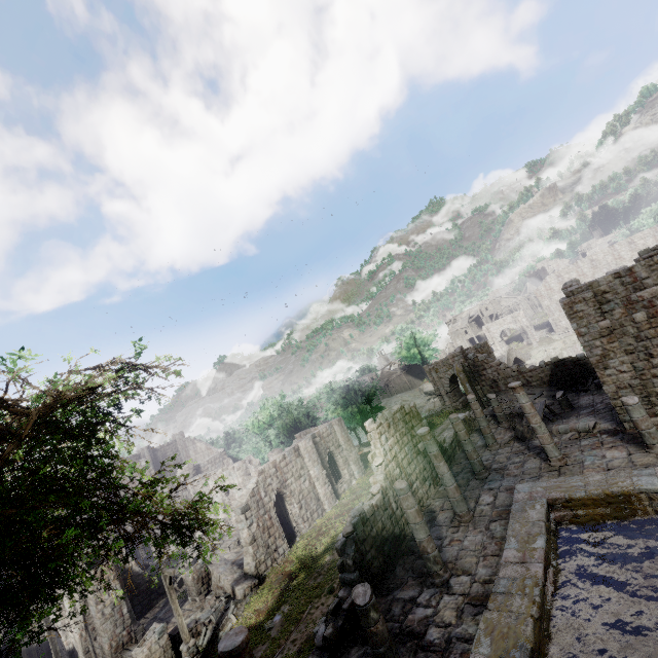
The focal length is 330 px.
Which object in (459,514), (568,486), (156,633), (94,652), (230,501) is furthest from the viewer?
(230,501)

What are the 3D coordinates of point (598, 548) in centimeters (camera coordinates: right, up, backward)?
(822, -668, -1002)

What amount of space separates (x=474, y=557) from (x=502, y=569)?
1664 millimetres

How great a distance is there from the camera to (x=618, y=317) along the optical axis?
14930mm

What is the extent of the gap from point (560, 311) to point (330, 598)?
60.0 meters

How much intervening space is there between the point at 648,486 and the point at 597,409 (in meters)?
9.26

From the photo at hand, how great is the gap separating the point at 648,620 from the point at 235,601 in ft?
62.9

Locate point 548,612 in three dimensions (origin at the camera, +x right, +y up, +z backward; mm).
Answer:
(5843, -7540, -8758)

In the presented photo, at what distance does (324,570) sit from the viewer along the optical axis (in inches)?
733

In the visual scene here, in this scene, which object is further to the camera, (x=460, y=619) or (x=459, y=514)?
(x=459, y=514)

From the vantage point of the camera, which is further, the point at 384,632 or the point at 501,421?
the point at 501,421

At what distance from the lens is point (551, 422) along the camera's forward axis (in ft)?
64.8

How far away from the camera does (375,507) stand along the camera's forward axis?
13852mm

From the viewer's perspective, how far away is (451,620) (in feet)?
31.3

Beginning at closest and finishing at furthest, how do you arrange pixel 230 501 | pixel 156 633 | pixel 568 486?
pixel 568 486 < pixel 156 633 < pixel 230 501

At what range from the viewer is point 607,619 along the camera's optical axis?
26.3ft

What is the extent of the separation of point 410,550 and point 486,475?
5.72 meters

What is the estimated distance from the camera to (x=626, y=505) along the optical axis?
11.0m

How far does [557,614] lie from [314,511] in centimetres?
2004

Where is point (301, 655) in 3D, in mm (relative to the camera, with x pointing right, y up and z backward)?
(-1101, -13193, -13297)

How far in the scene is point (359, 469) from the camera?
31.2 m

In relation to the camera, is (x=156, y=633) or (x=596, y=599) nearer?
(x=596, y=599)

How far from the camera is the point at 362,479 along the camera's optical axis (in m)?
29.7
